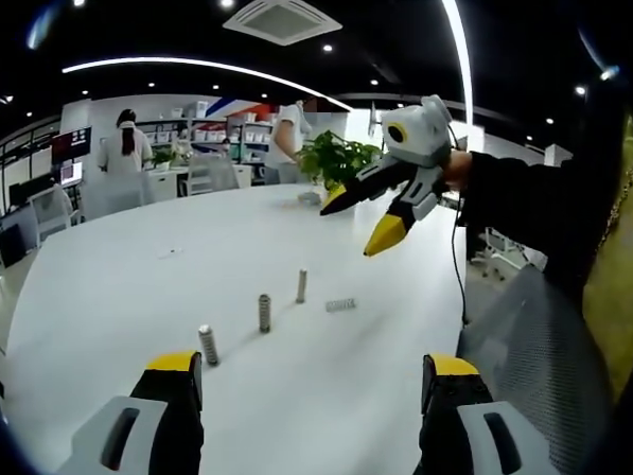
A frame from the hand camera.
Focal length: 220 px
depth margin the spot at pixel (386, 71) over the spot at pixel (321, 296) (metres) = 2.871
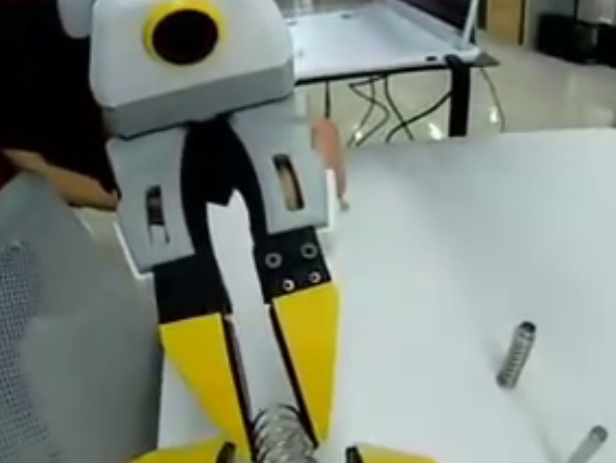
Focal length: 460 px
depth margin the spot at pixel (503, 3) over the spot at pixel (364, 268) (metres) = 3.917
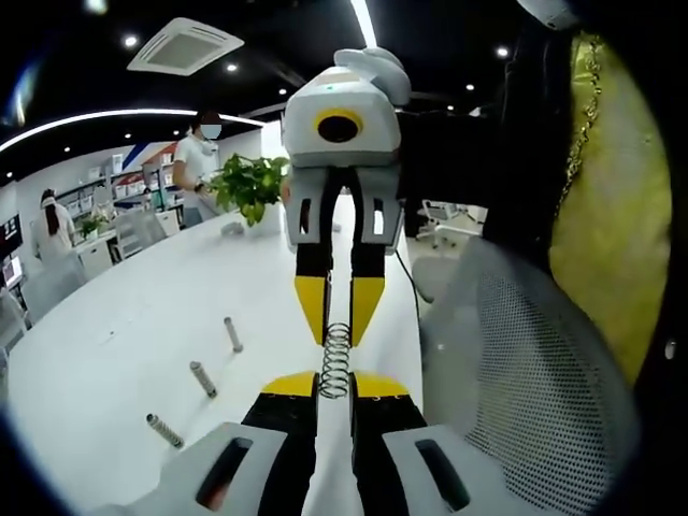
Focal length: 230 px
depth margin the spot at pixel (384, 240) over the spot at pixel (372, 138) (metres) = 0.025
